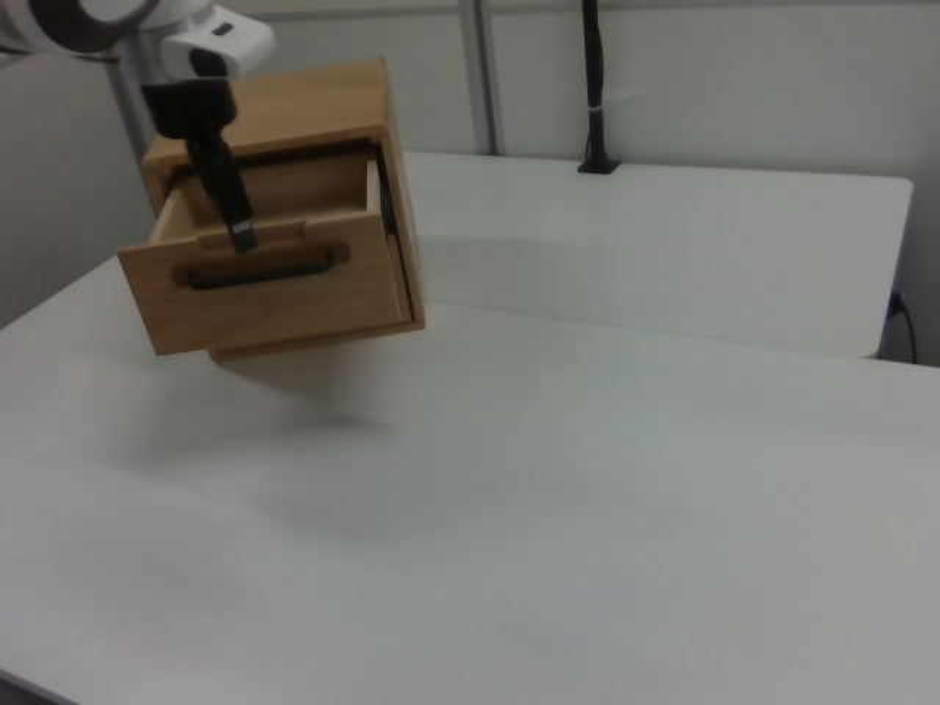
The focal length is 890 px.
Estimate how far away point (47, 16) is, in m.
0.622
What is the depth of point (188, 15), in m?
0.728
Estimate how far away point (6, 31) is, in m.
0.646
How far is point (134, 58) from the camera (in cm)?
73.5
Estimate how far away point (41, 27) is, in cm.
62.6
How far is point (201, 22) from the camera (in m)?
0.738
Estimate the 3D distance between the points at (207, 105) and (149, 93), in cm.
5.0
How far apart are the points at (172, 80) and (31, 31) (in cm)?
12.8
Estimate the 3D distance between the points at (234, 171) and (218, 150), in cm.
3.4
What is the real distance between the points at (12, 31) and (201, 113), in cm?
16.6
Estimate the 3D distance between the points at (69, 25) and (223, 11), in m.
0.161
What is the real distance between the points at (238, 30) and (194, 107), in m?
0.078
